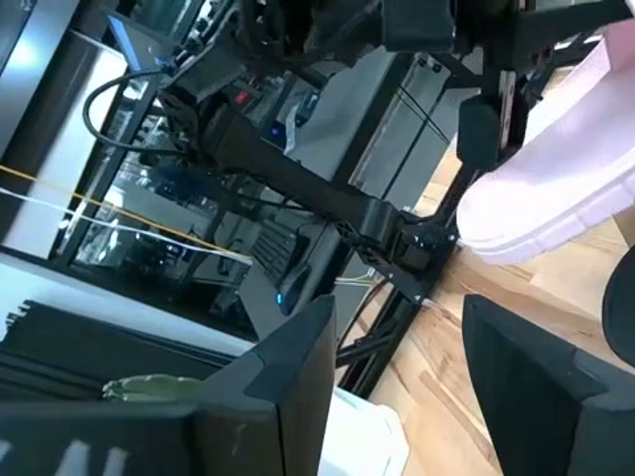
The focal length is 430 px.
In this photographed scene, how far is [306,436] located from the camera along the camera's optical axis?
0.241 ft

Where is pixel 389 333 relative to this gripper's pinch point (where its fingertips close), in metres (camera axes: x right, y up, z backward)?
(0.094, -0.135, -0.572)

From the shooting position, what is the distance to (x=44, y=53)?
3147 millimetres

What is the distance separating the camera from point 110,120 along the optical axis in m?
3.420

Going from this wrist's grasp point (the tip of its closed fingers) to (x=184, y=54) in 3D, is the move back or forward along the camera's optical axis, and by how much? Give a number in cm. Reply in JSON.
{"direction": "forward", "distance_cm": 33.4}

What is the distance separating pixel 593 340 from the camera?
1.298 ft

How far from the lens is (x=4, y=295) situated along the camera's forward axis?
3.325m

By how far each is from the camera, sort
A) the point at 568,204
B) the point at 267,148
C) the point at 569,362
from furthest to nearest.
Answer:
the point at 267,148 → the point at 568,204 → the point at 569,362

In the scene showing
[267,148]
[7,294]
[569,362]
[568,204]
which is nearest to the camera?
[569,362]

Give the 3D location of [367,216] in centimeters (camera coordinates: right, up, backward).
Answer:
(7.4, 3.2, -62.3)

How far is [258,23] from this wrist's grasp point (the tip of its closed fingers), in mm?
317

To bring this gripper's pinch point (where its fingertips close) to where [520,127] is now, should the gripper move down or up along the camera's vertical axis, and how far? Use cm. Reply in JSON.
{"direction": "up", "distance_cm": 8.7}

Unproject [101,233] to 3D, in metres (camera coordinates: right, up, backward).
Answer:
(-1.698, 0.037, -3.590)

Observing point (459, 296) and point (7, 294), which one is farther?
point (7, 294)

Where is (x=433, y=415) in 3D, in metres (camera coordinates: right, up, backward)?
(0.152, -0.234, -0.548)

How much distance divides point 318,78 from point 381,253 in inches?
37.53

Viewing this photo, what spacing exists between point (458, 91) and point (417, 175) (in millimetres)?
622

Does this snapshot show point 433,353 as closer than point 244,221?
Yes

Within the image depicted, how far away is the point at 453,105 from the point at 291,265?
7.083ft

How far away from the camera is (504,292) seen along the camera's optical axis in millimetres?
529

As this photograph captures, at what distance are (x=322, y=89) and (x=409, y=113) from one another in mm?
2086

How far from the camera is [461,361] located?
0.546m

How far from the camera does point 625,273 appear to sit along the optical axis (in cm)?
22.0

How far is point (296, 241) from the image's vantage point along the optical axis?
3.686 ft

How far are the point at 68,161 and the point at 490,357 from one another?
3.855 metres

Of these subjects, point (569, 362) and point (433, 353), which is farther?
point (433, 353)

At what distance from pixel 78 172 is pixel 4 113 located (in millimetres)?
563
